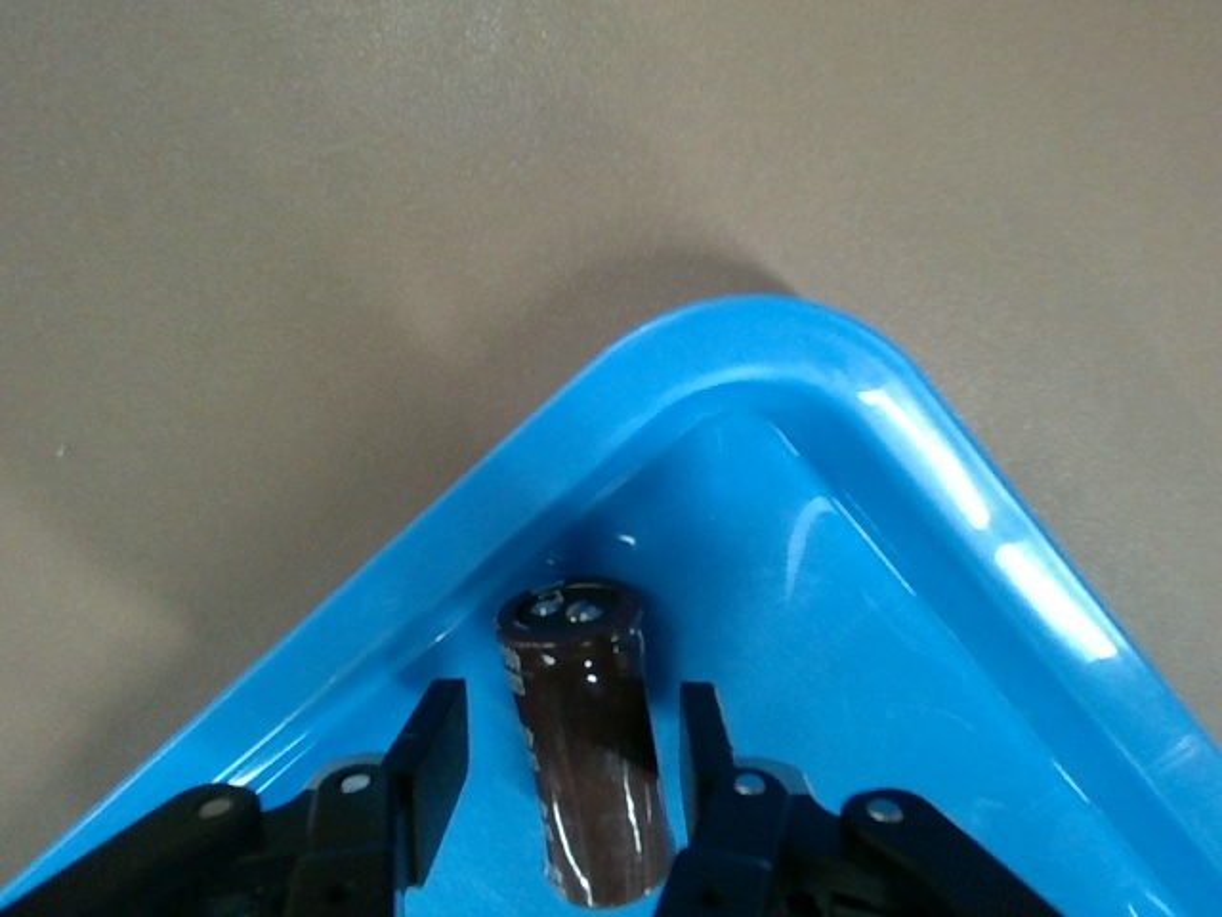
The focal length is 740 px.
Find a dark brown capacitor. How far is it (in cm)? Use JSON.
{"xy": [569, 635], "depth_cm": 13.6}
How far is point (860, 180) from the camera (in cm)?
13.9
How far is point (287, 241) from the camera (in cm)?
14.8
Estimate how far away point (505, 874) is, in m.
0.18
